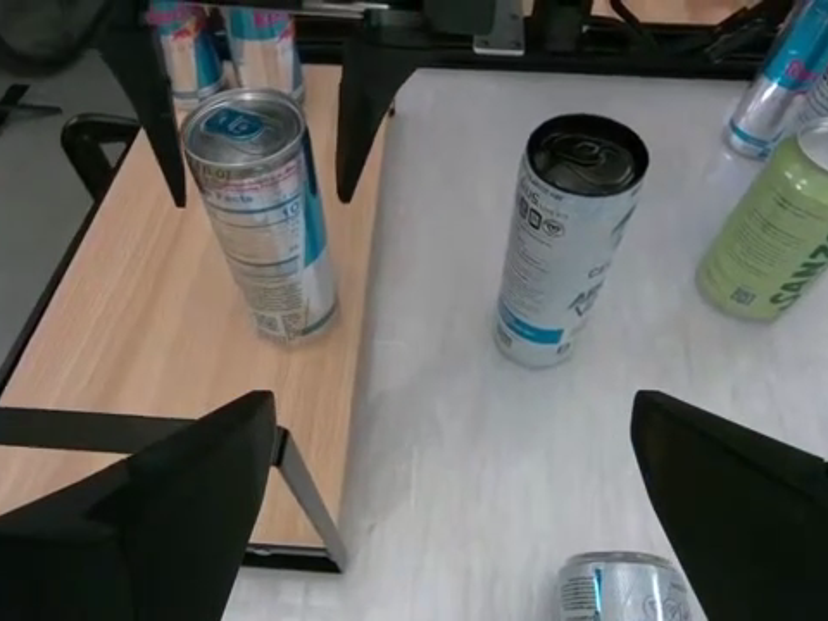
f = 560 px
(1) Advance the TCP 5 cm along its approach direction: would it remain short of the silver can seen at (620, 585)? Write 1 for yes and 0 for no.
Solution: 1
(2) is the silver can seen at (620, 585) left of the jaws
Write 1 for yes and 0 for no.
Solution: 0
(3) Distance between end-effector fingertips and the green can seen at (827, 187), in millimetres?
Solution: I'd put it at 301 mm.
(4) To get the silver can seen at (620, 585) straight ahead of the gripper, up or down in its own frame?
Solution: Shift down.
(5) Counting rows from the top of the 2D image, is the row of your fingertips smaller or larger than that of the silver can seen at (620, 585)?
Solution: The row number is smaller for the fingertips.
